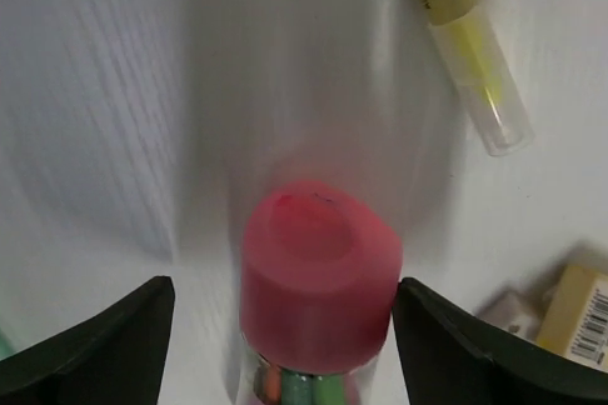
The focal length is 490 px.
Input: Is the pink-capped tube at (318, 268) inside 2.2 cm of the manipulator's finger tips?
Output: No.
